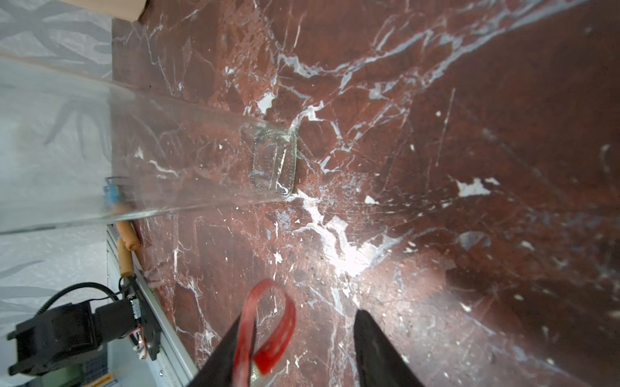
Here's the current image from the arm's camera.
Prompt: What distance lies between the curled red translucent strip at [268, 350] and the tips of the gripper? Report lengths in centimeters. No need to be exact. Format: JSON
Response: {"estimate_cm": 3}

